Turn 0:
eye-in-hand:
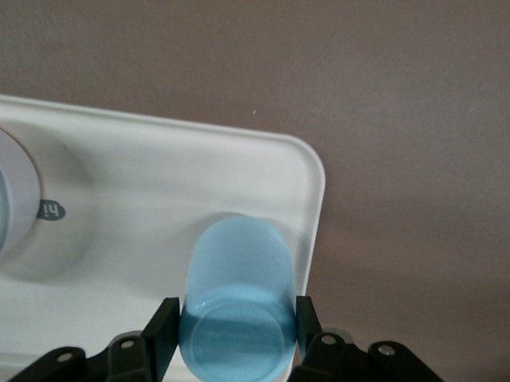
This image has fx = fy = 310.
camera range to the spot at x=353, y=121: 0.227 m.
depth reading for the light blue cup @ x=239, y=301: 0.136 m.
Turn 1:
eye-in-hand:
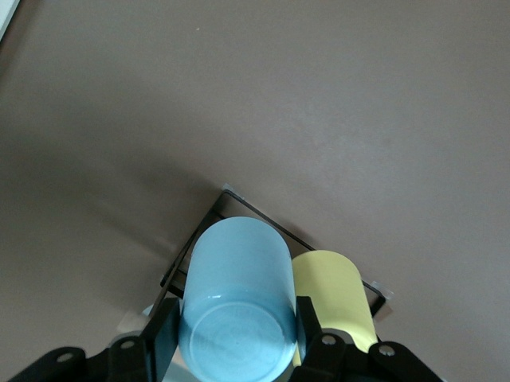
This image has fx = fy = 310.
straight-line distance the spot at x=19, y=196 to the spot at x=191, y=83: 0.219 m.
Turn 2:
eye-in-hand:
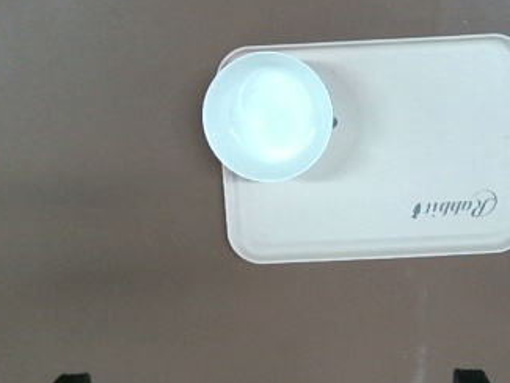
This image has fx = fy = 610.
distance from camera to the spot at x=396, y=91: 0.589 m.
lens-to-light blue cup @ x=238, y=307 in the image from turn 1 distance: 0.136 m.
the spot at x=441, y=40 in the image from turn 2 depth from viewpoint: 0.574 m.
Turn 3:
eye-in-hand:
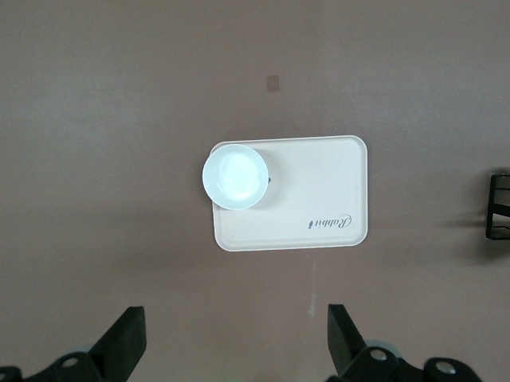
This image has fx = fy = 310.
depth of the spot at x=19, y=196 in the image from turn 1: 0.327 m.
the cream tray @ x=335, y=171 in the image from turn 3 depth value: 0.608 m.
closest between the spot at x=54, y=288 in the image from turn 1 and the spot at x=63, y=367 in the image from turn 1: The spot at x=63, y=367 in the image from turn 1.
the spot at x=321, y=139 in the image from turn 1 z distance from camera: 0.330 m.
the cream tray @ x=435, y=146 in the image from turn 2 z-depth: 0.596 m.
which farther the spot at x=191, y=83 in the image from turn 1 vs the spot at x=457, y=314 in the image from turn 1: The spot at x=457, y=314 in the image from turn 1.
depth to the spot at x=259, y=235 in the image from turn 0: 0.198 m.
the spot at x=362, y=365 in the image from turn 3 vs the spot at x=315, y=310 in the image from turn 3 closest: The spot at x=362, y=365 in the image from turn 3.
